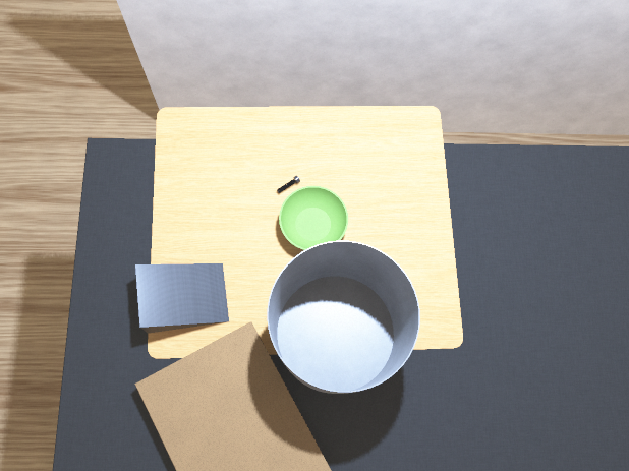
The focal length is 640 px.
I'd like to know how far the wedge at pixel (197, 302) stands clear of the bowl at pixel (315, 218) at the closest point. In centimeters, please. 10.9 cm
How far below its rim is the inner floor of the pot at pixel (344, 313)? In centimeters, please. 15.8 cm
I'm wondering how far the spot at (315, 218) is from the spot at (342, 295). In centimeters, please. 13.6 cm
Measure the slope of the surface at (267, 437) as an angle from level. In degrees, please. 0 deg
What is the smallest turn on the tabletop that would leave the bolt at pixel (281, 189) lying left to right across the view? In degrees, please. 36 deg
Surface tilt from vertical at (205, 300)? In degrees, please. 66 deg
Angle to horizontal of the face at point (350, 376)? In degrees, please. 0 deg
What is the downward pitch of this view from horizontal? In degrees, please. 72 deg
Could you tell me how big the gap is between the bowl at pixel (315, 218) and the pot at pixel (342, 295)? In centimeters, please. 3.2 cm
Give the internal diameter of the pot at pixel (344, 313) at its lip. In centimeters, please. 19.9 cm
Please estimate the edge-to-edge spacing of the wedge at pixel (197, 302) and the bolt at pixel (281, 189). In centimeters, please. 14.7 cm
